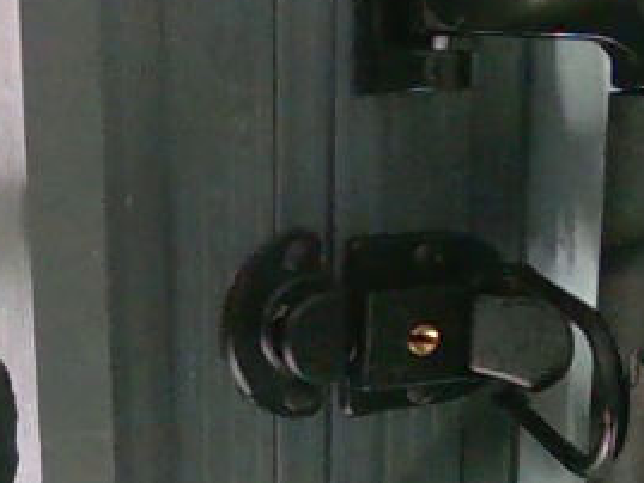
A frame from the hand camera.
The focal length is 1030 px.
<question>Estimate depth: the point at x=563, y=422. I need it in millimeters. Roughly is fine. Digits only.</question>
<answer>195</answer>
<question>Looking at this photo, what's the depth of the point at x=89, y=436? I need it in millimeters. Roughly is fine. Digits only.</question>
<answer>172</answer>
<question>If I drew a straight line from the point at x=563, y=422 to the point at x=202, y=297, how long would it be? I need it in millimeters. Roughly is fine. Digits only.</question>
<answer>74</answer>
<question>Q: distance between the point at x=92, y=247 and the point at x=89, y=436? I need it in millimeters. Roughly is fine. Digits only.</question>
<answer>32</answer>
